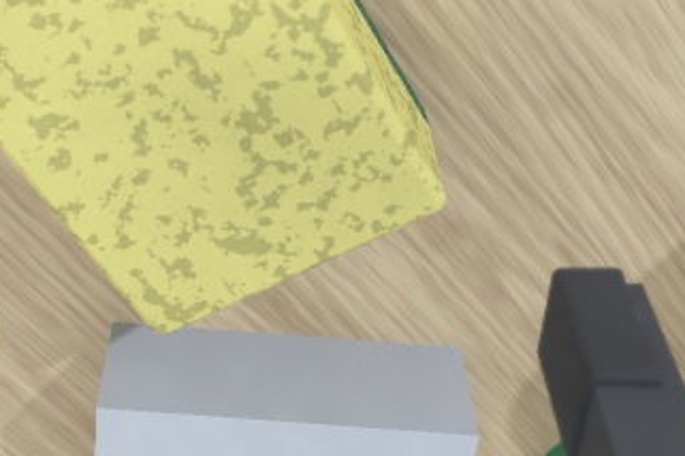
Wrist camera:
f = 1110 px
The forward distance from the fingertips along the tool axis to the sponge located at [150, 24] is 3 inches.
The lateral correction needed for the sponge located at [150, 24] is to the left.
